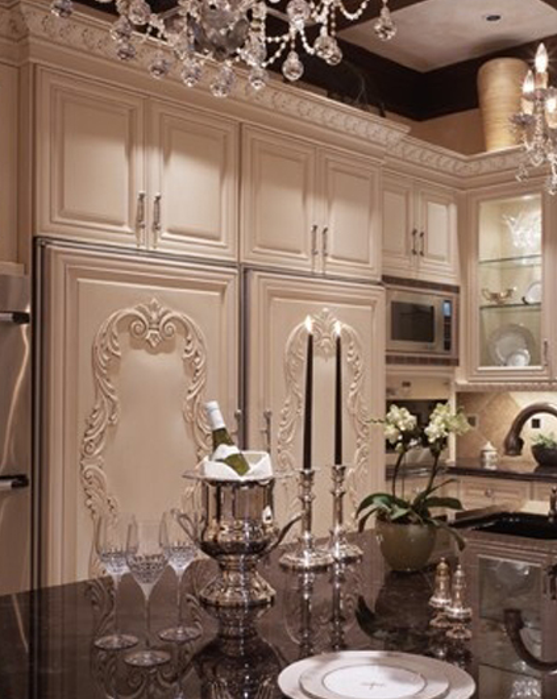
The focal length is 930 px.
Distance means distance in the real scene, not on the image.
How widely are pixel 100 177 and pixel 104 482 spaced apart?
41.6 inches

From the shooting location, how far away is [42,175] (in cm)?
312

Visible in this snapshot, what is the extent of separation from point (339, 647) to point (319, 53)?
1.18 meters

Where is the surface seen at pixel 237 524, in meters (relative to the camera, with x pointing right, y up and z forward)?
(-0.07, -0.32, 1.77)

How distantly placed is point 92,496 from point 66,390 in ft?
1.24

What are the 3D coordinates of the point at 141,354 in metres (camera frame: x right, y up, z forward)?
(-0.49, -0.01, 3.40)

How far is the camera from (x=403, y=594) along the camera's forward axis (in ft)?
6.49

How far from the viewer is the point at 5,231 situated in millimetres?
3139

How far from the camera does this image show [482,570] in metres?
2.18

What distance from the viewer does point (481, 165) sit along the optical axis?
16.3 ft

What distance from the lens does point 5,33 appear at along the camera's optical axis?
10.2 feet

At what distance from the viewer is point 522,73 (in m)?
4.83

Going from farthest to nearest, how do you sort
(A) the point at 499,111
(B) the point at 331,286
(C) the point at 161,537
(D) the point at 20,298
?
1. (A) the point at 499,111
2. (B) the point at 331,286
3. (D) the point at 20,298
4. (C) the point at 161,537

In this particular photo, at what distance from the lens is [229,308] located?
3687 mm

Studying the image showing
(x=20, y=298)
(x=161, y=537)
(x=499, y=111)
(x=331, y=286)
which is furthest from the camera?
(x=499, y=111)

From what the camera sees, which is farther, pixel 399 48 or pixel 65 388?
pixel 399 48

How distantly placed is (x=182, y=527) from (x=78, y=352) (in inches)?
60.0

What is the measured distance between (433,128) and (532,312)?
1342 millimetres

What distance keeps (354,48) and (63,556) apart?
3131 mm

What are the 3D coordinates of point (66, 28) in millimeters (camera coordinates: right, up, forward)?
(-719, 1095, 3151)

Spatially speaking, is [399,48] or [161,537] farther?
[399,48]

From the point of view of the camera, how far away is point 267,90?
3814 millimetres

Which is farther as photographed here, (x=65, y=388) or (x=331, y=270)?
(x=331, y=270)
